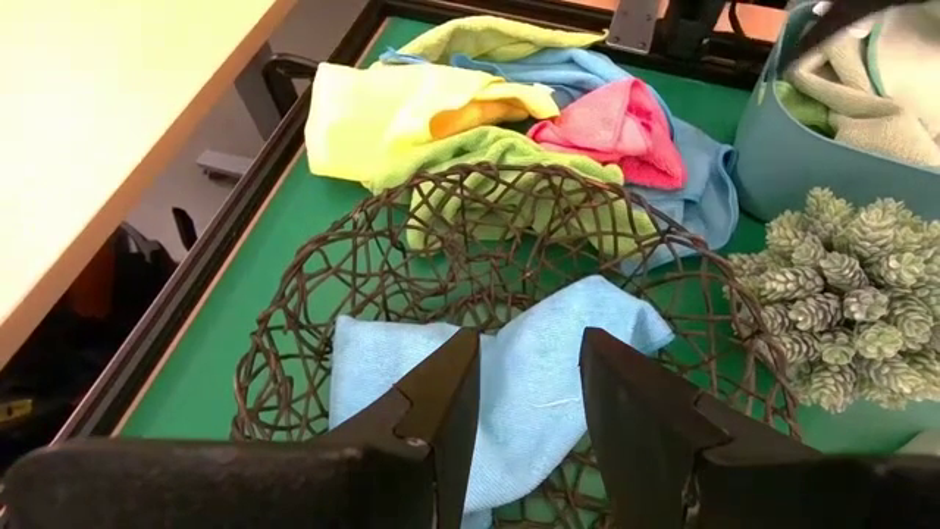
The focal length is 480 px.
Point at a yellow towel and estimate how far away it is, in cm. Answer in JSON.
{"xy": [497, 38], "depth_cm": 47.5}
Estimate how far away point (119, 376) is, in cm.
36.0
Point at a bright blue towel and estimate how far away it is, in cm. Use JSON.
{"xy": [533, 426], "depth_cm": 30.3}
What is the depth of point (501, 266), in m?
0.399
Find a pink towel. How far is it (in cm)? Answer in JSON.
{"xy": [608, 127], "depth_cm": 40.4}
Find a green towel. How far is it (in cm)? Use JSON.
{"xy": [520, 191], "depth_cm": 35.5}
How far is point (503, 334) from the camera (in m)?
0.360
